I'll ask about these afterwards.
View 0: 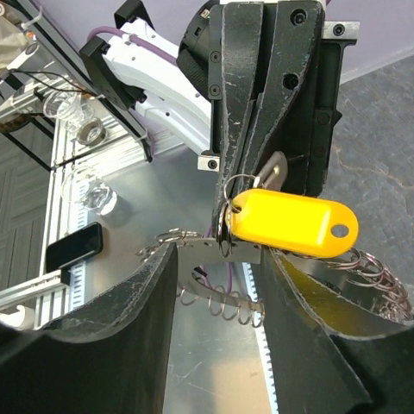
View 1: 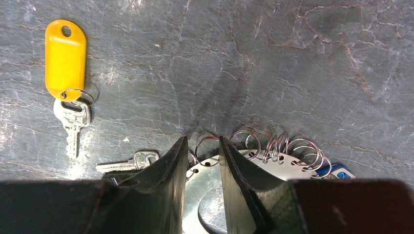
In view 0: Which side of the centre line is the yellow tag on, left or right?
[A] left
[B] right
B
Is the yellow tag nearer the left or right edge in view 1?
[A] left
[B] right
A
